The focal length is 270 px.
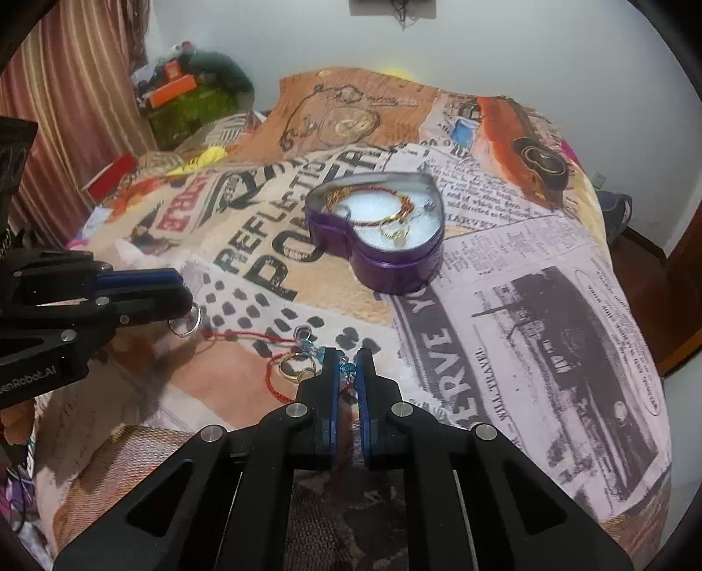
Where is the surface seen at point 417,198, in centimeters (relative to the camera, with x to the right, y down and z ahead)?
(5.6, -6.8, 18.9)

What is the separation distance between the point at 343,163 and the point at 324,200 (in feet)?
0.276

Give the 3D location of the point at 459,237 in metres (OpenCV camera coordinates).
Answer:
(0.090, -0.041, 0.192)

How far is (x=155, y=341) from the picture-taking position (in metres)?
0.136

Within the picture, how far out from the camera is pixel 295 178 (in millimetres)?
245

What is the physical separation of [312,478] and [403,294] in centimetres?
11.3

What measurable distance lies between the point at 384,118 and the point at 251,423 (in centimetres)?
53.7

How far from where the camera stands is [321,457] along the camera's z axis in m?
0.061

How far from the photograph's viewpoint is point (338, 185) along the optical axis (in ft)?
0.662

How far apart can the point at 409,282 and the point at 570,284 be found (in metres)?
0.128

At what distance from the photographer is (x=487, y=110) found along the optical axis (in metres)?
0.495

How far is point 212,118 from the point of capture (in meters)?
1.232

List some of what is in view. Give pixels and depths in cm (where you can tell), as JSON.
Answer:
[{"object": "red cord", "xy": [230, 334]}, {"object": "purple heart-shaped tin", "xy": [395, 264], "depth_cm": 14.6}, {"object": "gold heart ring", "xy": [292, 367]}]

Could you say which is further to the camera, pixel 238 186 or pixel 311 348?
pixel 238 186

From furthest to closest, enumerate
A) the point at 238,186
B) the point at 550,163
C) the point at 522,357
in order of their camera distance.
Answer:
the point at 550,163 → the point at 238,186 → the point at 522,357

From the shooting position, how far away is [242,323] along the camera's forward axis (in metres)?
0.149

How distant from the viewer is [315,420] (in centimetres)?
7.2
